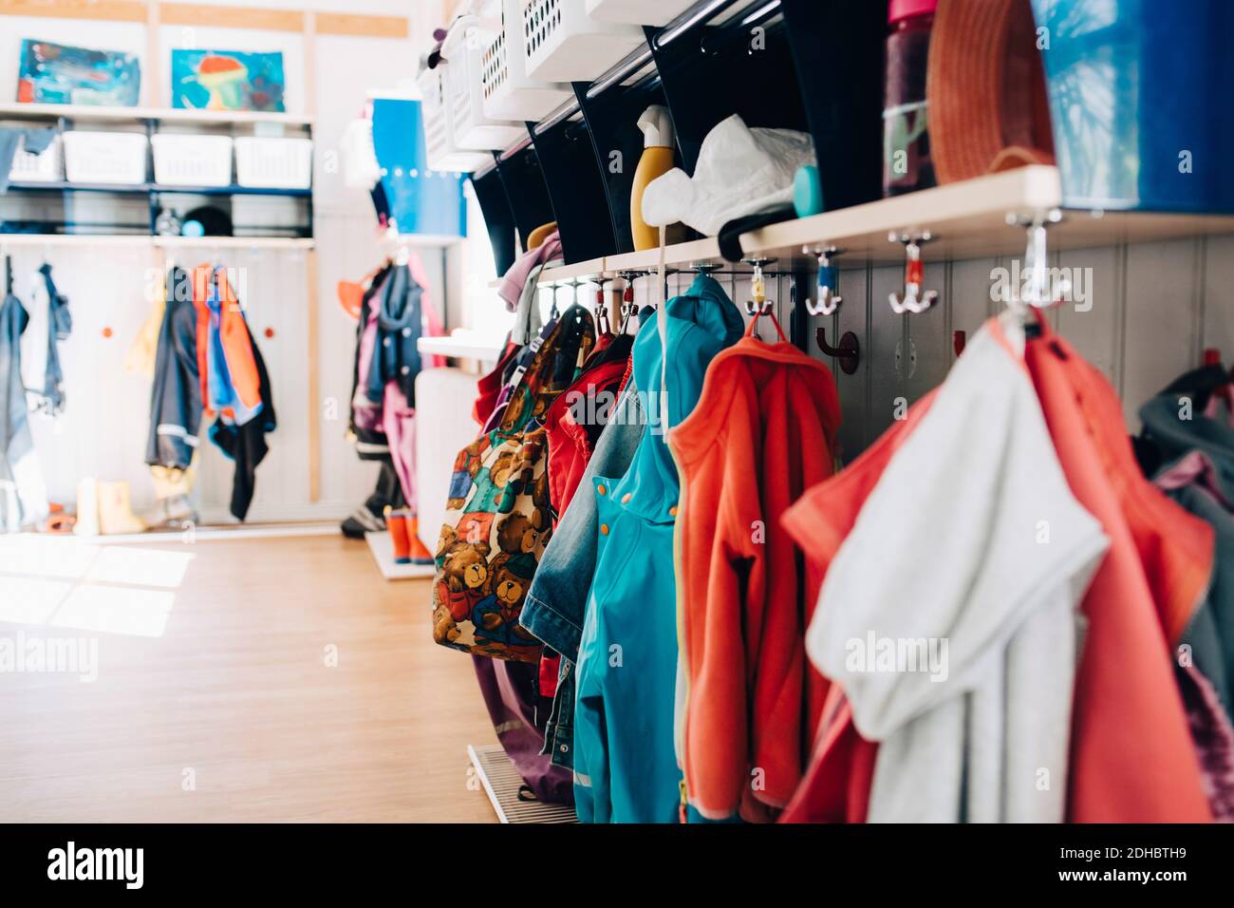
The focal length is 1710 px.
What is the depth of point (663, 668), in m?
1.506
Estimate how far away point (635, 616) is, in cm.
150.0
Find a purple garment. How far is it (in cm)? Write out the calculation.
Position in the image: (522, 726)
Opposite edges: (486, 656), (556, 803)
Size in the image = √((556 − 486)² + (803 − 656)²) = 163 px
Real size ≈ 19.6 cm
Depth = focal length × real size / size in the image = 1710 × 19.6 / 163 = 205.6 cm
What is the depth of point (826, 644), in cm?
114.5
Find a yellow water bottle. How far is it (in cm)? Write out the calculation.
Position in the image: (650, 171)
Opposite edges: (638, 249), (659, 104)
Size in the image = √((659 − 638)² + (249 − 104)²) = 147 px
Real size ≈ 14.1 cm
Depth = focal length × real size / size in the image = 1710 × 14.1 / 147 = 164.0 cm
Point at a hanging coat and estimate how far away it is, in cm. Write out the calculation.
Position in the image: (641, 584)
Opposite edges: (607, 822), (700, 277)
Size in the image = √((700 − 607)² + (822 − 277)²) = 553 px
Real size ≈ 48.7 cm
Depth = focal length × real size / size in the image = 1710 × 48.7 / 553 = 150.6 cm
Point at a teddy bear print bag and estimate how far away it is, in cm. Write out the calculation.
Position in the image: (505, 503)
Opposite edges: (465, 652), (574, 305)
Size in the image = √((574 − 465)² + (652 − 305)²) = 364 px
Real size ≈ 38.4 cm
Depth = focal length × real size / size in the image = 1710 × 38.4 / 364 = 180.4 cm
